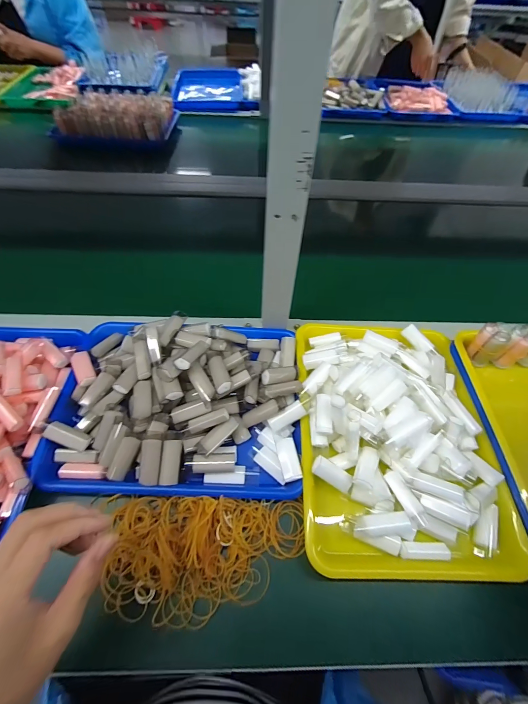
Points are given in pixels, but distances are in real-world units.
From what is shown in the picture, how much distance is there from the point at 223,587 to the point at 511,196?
2.380 metres

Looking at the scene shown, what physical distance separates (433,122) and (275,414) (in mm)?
1175

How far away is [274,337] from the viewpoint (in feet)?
1.596

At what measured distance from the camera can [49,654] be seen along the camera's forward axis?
8.30 inches

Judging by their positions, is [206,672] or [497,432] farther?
[497,432]

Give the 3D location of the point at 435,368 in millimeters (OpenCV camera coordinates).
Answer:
(246, 23, 445)

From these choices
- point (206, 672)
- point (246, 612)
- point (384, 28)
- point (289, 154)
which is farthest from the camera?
point (384, 28)

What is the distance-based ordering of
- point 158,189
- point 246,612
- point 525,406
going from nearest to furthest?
point 246,612 < point 525,406 < point 158,189

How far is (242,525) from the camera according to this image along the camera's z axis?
353 millimetres

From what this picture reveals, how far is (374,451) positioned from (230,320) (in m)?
0.290

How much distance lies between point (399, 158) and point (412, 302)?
1.025m

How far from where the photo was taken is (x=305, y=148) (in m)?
0.283

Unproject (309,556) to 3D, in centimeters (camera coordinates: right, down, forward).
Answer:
(4.9, 21.8, 33.2)

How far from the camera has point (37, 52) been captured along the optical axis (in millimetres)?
1029

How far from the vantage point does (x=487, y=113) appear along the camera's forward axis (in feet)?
3.266

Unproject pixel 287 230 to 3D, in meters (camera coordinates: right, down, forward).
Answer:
(0.027, -0.138, 0.354)

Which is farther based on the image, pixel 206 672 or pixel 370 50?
pixel 370 50

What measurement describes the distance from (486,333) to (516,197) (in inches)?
77.64

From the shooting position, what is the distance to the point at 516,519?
360mm

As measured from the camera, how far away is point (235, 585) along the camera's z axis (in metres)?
0.332

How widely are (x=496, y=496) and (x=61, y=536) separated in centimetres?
45.3

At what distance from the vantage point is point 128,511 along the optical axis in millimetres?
351

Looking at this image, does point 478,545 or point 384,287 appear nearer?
point 478,545
